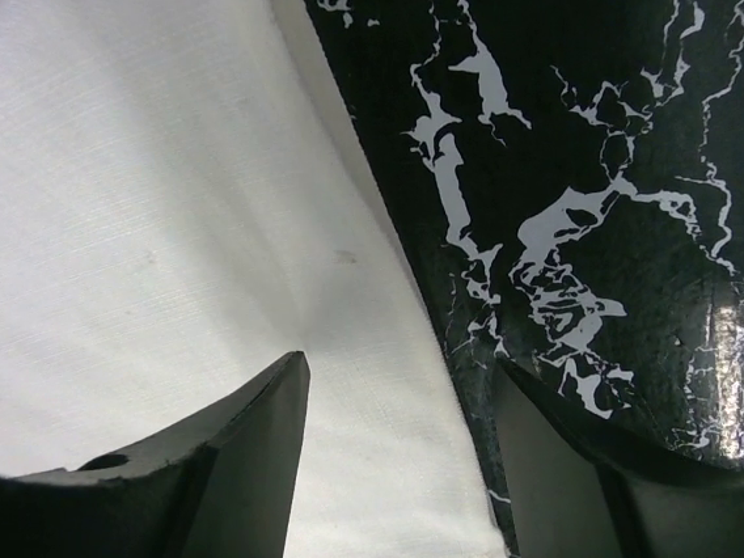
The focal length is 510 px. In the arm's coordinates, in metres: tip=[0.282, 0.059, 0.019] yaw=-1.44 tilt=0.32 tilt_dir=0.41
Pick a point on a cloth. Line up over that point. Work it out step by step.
Cloth: pixel (178, 233)
Spot straight below the gripper: (398, 348)
Offset right in the picture ≈ -0.060 m
Offset up in the picture ≈ 0.038 m
Picture right, in the arm's axes = (cos(yaw), sin(yaw)) = (cos(-1.44), sin(-1.44)) = (0.130, -0.991)
Picture up, in the arm's axes = (-sin(yaw), cos(yaw)) = (0.991, 0.130)
Move = offset right × picture right + offset up × picture up = -0.060 × (0.130, -0.991) + 0.038 × (0.991, 0.130) = (0.030, 0.064) m
Goal = tip + move = (0.282, 0.059) + (0.030, 0.064) = (0.312, 0.123) m
Length of the move = √(0.030² + 0.064²) = 0.071 m
Lined up to begin with (within 0.02 m)? 0.071 ≥ 0.02, so no
